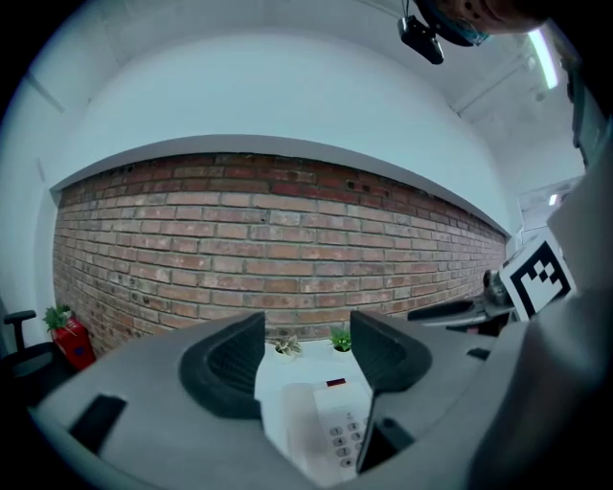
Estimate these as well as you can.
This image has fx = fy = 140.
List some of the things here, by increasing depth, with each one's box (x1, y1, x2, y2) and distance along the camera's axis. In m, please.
- small green potted plant: [273, 335, 302, 364], 0.336 m
- small green potted plant: [330, 328, 352, 361], 0.367 m

